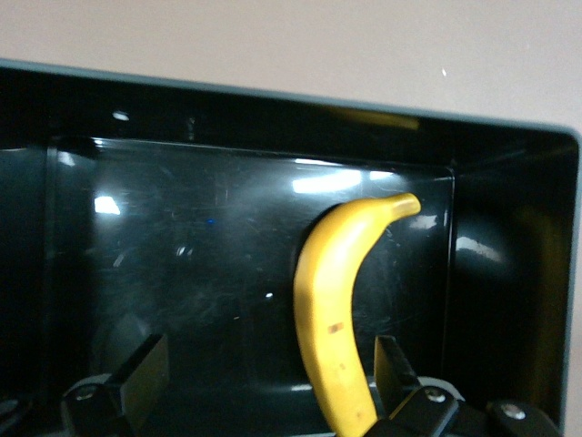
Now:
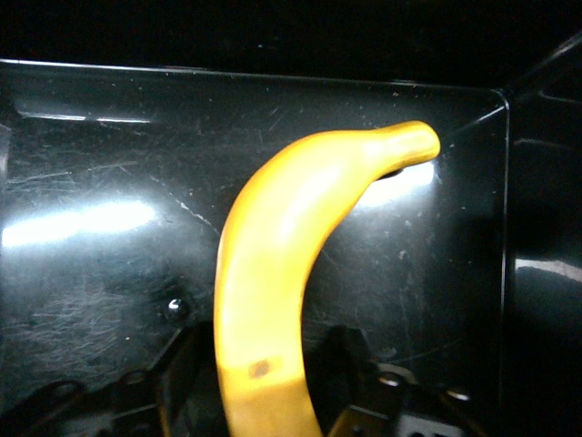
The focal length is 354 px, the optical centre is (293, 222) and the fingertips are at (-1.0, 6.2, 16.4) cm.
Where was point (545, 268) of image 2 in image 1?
[471, 248]
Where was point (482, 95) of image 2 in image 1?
[438, 169]
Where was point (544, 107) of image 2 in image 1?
[474, 184]
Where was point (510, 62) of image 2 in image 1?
[458, 160]
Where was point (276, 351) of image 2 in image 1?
[340, 320]
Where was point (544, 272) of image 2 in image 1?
[471, 250]
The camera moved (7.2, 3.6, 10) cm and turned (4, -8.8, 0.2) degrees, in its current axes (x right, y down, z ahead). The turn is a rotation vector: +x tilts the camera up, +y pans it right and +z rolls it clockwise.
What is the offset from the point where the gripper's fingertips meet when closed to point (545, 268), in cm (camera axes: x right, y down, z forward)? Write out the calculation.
Match in image 1: (471, 248)
Lens distortion: small
With the camera's turn undone = (471, 248) rotated by (-4, 8.8, -0.2) degrees = (547, 276)
Shift in y = 276 - 268 = 8 px, too small to triangulate
Depth by eye ≈ 14.5 cm
Right of the camera = (x - centre x) * depth / focal length = (545 - 293) * 14.5 / 354 = 10.3 cm
Down from the camera = (y - centre y) * depth / focal length = (268 - 222) * 14.5 / 354 = 1.9 cm
Offset = (right, down, depth) - fingertips = (10.3, 1.9, 14.5) - (-1.0, 6.2, 16.4) = (11.3, -4.3, -1.9) cm
Between the fingers? no
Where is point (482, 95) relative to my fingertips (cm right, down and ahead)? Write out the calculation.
Match in image 1: (438, 169)
Lens distortion: small
With the camera's turn undone = (438, 169) rotated by (-4, 8.8, -0.2) degrees = (505, 190)
Shift in y = 190 - 95 = 95 px
Pixels from centre = 190 - 222 = -32 px
Depth = (focal length * move down - pixels from centre * move ahead) / shift = (354 * 3.6 - (-32) * 10) / 95 = (1274.4 - (-320)) / 95 = 1594.4 / 95 = 16.8 cm
Right of the camera = (x - centre x) * depth / focal length = (482 - 293) * 16.8 / 354 = 9.0 cm
Down from the camera = (y - centre y) * depth / focal length = (95 - 222) * 16.8 / 354 = -6.0 cm
Offset = (right, down, depth) - fingertips = (9.0, -6.0, 16.8) - (-1.0, 6.2, 16.4) = (10.0, -12.2, 0.4) cm
Between the fingers? no
